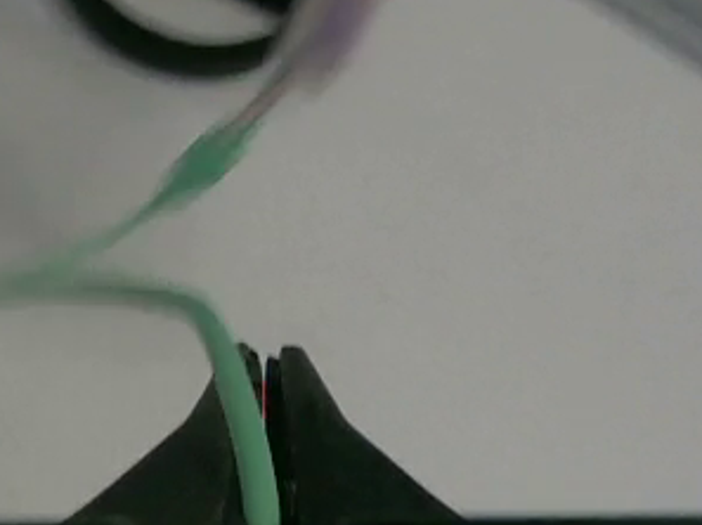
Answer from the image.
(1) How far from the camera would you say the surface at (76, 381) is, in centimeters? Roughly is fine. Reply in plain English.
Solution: 42 cm or so.
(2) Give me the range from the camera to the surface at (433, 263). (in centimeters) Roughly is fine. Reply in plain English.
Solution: Roughly 50 cm.
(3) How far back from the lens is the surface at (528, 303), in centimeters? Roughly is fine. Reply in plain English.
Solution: Close to 50 cm.
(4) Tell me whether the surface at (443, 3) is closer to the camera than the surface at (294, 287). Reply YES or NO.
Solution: NO
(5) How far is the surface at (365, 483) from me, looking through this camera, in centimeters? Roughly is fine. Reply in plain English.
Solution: About 9 cm from the camera.
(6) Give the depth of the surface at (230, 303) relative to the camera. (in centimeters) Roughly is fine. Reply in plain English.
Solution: 45 cm from the camera.
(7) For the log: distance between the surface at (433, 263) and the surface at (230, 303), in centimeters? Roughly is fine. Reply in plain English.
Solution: It's about 11 cm.
